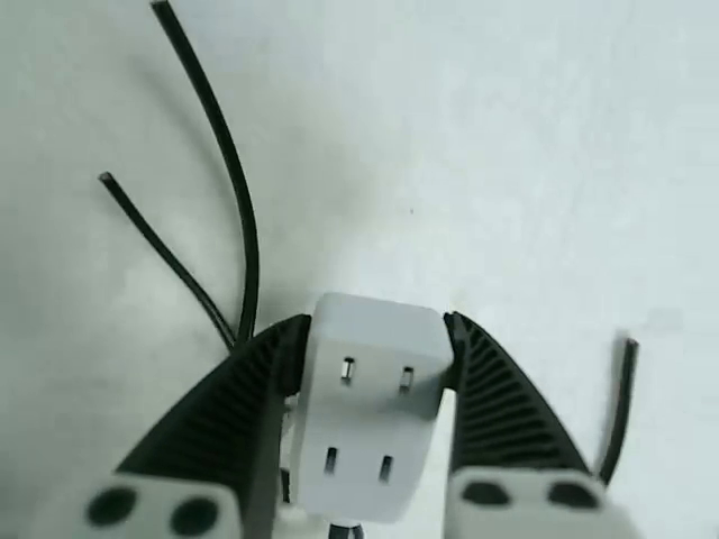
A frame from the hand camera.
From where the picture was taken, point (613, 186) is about 0.161 metres away.
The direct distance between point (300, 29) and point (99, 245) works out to 0.095 metres.
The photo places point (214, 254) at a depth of 0.171 metres.
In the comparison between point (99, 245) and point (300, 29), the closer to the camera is point (300, 29).
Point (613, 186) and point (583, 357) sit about 0.061 metres from each other.
